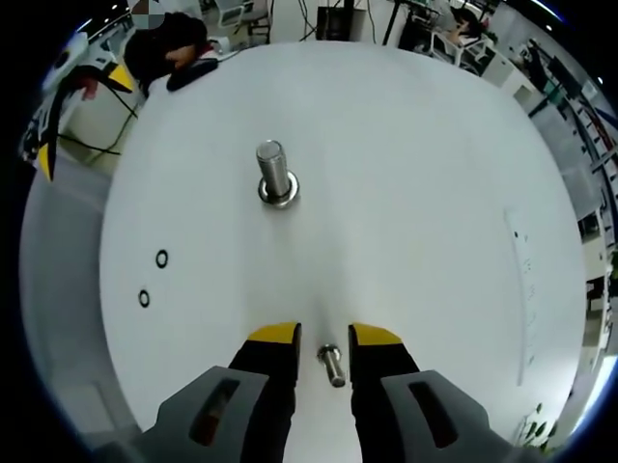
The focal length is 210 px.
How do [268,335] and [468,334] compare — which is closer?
[268,335]

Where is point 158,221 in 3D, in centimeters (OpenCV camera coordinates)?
(-17.2, -1.7, 17.6)

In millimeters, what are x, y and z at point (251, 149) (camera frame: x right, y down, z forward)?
(-71, -95, 201)

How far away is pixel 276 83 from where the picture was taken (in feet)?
0.777

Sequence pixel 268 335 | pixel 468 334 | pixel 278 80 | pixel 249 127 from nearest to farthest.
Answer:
pixel 268 335, pixel 468 334, pixel 249 127, pixel 278 80

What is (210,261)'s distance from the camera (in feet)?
0.552

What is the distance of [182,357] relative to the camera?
0.465ft

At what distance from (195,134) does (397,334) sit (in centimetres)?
32.0

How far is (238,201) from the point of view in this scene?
0.606ft

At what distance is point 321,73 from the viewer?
247mm

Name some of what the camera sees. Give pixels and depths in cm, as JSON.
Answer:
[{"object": "small upright bolt", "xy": [331, 365], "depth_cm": 12.2}, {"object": "large upright bolt", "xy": [276, 176], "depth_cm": 14.2}]

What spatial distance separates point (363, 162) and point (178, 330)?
0.253 metres

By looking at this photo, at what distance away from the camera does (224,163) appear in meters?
0.195

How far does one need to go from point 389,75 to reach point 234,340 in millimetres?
433

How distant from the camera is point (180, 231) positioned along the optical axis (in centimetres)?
17.4

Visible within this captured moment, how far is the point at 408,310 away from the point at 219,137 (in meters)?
0.275

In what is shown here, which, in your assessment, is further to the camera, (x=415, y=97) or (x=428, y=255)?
(x=415, y=97)

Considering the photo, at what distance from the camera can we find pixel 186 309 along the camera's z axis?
6.11 inches
